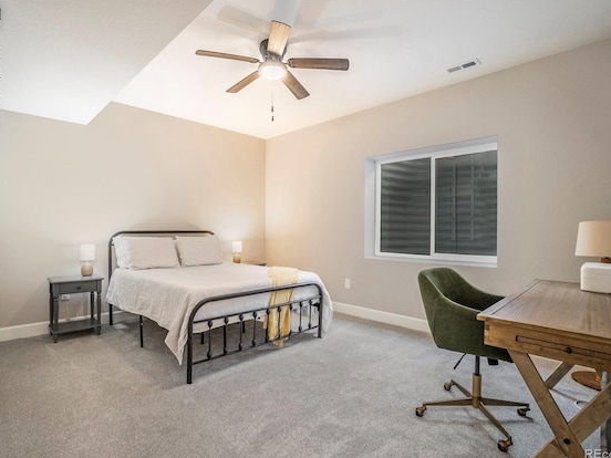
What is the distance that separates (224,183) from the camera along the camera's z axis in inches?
201

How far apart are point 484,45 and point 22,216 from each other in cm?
466

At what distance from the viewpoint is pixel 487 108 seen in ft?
10.9

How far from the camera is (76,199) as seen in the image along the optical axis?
3776 millimetres

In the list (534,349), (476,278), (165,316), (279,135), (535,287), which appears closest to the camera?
(534,349)

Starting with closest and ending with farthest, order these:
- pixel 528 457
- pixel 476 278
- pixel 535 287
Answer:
pixel 528 457, pixel 535 287, pixel 476 278

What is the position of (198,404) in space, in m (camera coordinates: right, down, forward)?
(-0.69, 1.13, 2.16)

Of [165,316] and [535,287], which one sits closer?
[535,287]

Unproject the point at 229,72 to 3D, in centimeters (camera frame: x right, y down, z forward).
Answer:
(-73, -151, 323)

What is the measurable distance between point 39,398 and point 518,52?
177 inches

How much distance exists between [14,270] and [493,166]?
16.6 ft

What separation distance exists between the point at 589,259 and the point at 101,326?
4763 millimetres

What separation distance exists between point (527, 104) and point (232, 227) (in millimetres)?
3968

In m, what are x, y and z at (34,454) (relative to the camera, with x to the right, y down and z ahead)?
(-1.35, 1.13, 1.67)

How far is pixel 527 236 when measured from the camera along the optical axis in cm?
309

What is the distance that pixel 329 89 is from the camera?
3.63 meters

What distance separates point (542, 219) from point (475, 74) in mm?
1528

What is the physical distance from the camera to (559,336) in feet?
4.35

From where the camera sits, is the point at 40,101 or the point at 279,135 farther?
the point at 279,135

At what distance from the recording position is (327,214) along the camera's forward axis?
4749 millimetres

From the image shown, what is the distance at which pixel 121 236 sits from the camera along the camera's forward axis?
398 cm

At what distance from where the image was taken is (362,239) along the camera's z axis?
435 cm
